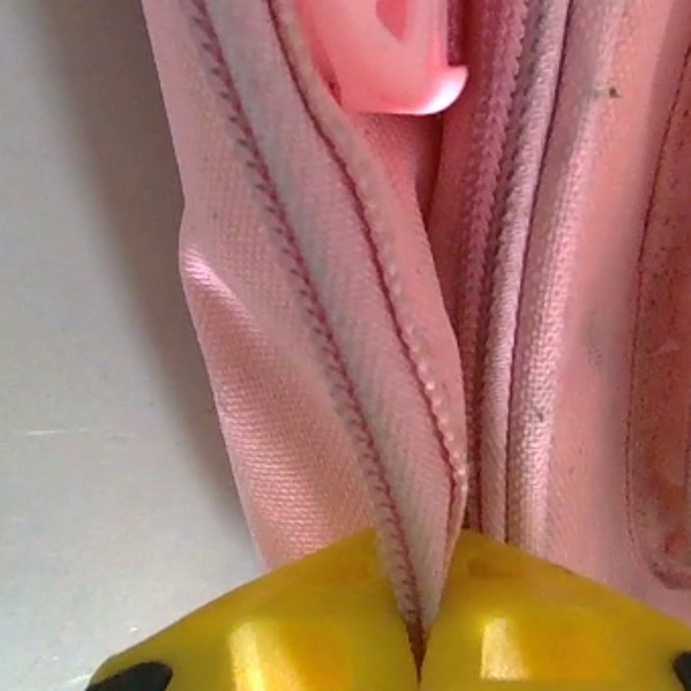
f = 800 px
Is the claw currently positioned right of the pink backpack @ column 685, row 316?
a. No
b. Yes

a. No

Based on this camera view, which vertical direction (down or up) increases the gripper's clearance from the pink backpack @ column 685, row 316?
a. up
b. down

b. down

Does moving the gripper forward 0.02 meters result in the fingertips stopping short of the pink backpack @ column 685, row 316?
a. Yes
b. No

a. Yes

